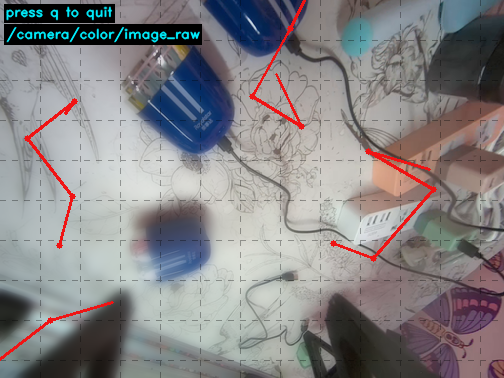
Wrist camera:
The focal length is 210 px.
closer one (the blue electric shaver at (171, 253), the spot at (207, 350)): the blue electric shaver at (171, 253)
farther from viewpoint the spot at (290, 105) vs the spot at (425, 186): the spot at (425, 186)
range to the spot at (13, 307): 6.7 inches
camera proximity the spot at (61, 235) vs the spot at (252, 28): the spot at (252, 28)
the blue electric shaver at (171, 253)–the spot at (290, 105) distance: 6.5 inches
